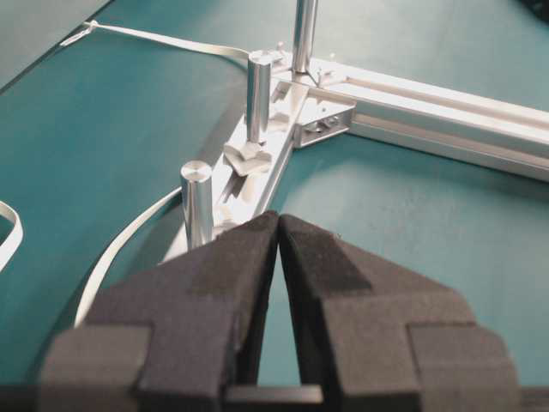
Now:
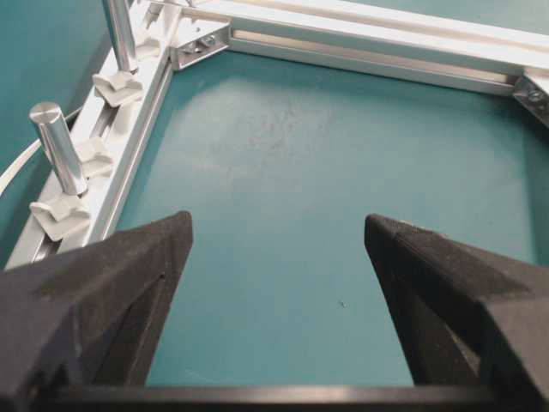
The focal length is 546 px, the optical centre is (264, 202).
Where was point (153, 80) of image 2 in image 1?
[280, 153]
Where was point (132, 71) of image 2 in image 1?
[260, 143]
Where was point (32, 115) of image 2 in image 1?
[184, 173]
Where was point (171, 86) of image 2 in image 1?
[290, 163]
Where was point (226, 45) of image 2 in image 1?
[346, 127]
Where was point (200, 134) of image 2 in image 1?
[317, 213]
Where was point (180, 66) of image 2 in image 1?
[301, 144]
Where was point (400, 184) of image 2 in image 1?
[530, 288]
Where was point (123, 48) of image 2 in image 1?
[257, 118]
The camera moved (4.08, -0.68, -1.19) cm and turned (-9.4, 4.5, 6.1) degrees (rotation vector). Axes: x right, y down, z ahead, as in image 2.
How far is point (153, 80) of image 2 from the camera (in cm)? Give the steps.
Same point in image 1: (280, 153)
Lens distortion: small
Without the rotation = (280, 153) rotated by (9.4, -4.5, -6.1) degrees = (227, 61)
Shift in x = 227 - 153 = 74 px
Pixels from centre = 227 - 264 = -37 px
Depth = (focal length · move right - pixels from centre · move ahead) / shift = (546 · 4.08 - (-37) · (-1.19)) / 74 = (2227.68 - 44.03) / 74 = 2183.65 / 74 = 29.5 cm
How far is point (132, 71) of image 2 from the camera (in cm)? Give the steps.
Same point in image 1: (260, 143)
Lens distortion: small
Without the rotation = (260, 143) rotated by (9.4, -4.5, -6.1) degrees = (205, 53)
Shift in x = 205 - 132 = 73 px
Pixels from centre = 205 - 264 = -59 px
Depth = (focal length · move right - pixels from centre · move ahead) / shift = (546 · 4.08 - (-59) · (-1.19)) / 73 = (2227.68 - 70.21) / 73 = 2157.47 / 73 = 29.6 cm
